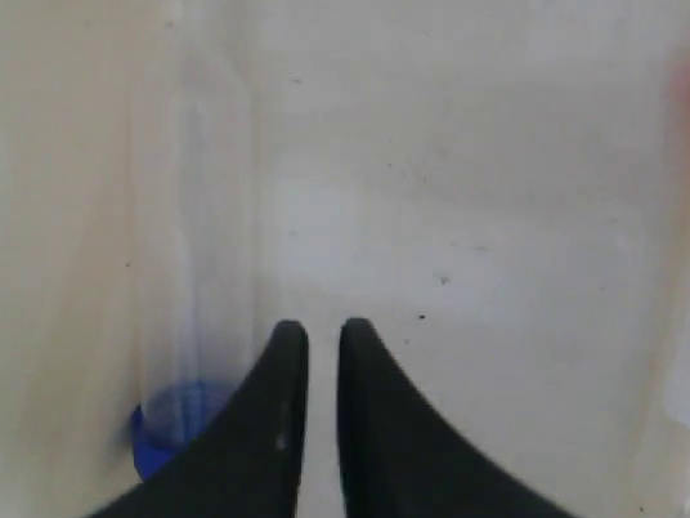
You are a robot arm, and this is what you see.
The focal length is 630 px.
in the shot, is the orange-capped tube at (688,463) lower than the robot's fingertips yes
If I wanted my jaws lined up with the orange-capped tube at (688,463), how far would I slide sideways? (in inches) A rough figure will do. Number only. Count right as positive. +3
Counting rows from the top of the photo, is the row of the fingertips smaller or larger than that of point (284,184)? larger
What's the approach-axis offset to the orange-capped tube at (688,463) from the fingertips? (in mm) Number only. 19
